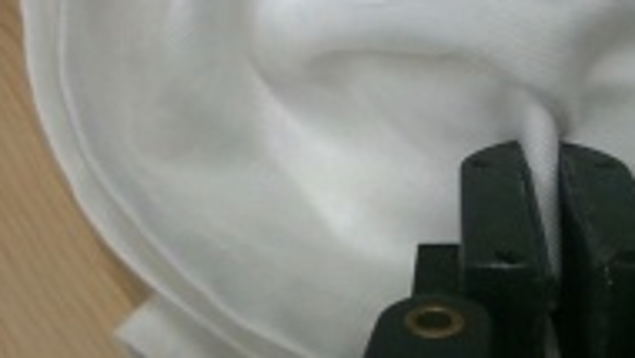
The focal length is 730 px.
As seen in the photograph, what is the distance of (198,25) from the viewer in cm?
11.6

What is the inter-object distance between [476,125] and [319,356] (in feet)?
0.120

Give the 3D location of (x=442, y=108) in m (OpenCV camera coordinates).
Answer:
(0.018, -0.010, 0.100)

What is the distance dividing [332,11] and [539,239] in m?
0.050

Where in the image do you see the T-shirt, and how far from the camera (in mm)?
(335, 41), 106 mm

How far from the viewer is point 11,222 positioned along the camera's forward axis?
13.5 cm

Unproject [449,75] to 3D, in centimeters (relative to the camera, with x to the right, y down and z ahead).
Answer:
(1.9, -1.5, 10.1)

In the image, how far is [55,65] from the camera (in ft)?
0.409

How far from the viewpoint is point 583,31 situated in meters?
0.097

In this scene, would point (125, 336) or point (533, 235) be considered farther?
point (125, 336)

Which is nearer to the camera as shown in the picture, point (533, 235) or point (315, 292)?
point (533, 235)

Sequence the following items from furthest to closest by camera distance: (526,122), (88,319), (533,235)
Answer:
(88,319)
(526,122)
(533,235)

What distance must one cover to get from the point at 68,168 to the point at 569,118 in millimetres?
75

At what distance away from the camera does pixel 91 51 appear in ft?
0.400

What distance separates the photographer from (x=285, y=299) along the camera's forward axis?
3.78 inches

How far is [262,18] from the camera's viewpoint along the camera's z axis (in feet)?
0.373

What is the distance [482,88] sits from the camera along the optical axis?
0.325 ft
